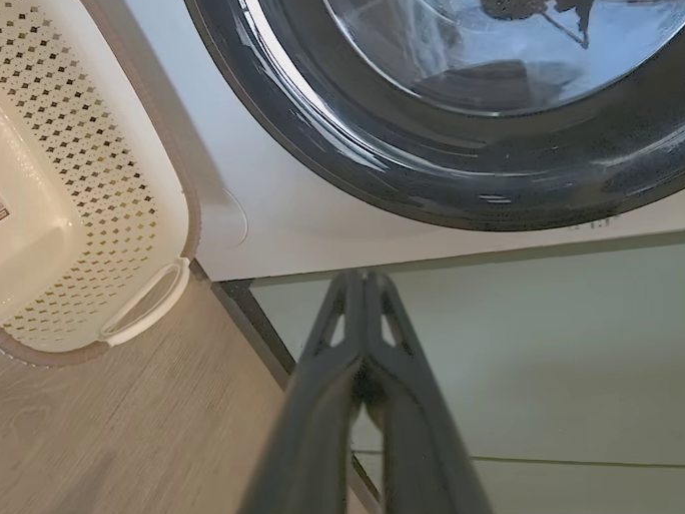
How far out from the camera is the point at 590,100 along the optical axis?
0.363m

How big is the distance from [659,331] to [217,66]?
51.1 cm

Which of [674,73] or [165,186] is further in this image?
[165,186]

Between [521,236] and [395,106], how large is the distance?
0.183 meters

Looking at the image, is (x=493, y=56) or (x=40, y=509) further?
(x=40, y=509)

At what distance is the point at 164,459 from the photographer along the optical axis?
23.95 inches

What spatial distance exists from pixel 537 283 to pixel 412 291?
5.40 inches

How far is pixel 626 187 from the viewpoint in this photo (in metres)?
0.373

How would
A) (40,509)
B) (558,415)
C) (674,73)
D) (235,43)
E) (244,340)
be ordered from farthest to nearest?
1. (244,340)
2. (558,415)
3. (40,509)
4. (235,43)
5. (674,73)

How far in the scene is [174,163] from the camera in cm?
46.8

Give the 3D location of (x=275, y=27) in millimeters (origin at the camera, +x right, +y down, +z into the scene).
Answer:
(-54, -185, 390)

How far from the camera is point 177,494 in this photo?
62.1 centimetres

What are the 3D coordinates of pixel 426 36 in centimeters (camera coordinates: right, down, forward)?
(6.8, -18.0, 39.0)

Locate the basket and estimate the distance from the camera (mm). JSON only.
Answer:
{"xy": [56, 116], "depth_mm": 461}

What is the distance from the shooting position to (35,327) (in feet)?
1.421

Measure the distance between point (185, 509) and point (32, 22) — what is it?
0.554 metres

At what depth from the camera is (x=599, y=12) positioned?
1.108 ft

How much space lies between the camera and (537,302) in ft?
1.752
